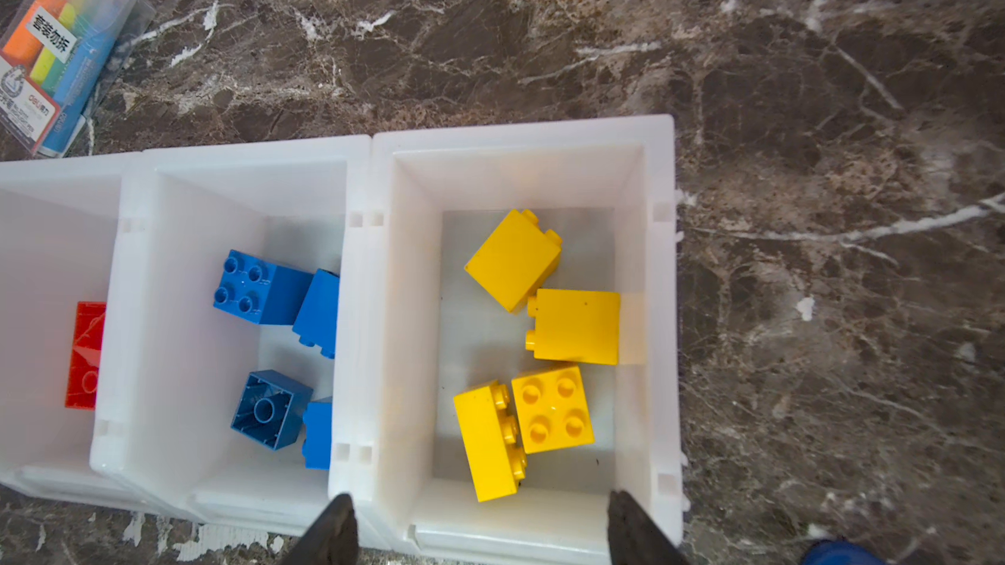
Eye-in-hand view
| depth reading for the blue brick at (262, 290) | 21.6 cm |
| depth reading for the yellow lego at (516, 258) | 19.8 cm |
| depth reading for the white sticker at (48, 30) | 30.2 cm |
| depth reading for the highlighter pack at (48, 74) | 30.1 cm |
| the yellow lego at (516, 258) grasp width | 3.8 cm |
